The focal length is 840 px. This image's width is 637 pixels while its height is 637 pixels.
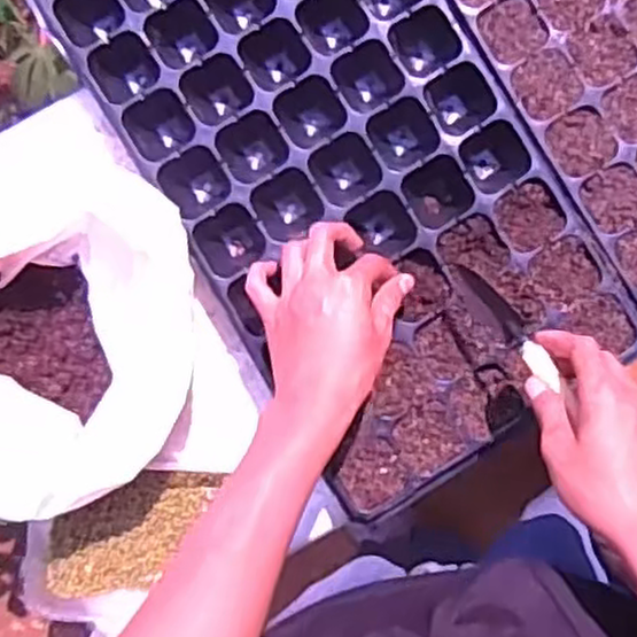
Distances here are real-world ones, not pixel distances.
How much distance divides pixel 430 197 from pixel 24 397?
1.126 ft

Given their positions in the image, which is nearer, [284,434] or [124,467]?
[284,434]

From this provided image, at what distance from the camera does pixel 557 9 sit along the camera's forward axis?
0.629m

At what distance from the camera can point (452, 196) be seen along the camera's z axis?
668mm

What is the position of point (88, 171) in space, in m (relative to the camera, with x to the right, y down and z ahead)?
(-0.186, -0.123, 0.694)

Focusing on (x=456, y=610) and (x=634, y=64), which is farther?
(x=634, y=64)

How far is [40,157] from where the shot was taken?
716mm

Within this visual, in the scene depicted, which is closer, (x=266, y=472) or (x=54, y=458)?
(x=266, y=472)

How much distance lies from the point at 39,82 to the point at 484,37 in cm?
65.7

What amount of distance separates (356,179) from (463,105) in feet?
0.348

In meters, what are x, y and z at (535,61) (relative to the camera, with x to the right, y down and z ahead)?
(0.170, -0.202, 0.631)

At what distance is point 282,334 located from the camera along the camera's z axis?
0.565 metres

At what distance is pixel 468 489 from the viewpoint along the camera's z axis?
4.156 ft

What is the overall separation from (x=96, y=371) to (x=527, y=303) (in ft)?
1.110

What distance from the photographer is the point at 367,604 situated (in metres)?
0.516

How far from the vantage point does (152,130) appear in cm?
68.1

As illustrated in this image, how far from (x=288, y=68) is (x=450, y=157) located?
16.0 centimetres

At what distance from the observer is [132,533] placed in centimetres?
70.6

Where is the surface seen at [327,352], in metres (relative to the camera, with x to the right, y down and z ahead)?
(0.007, 0.020, 0.542)

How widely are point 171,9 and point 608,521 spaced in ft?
1.595

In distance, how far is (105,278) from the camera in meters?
0.656
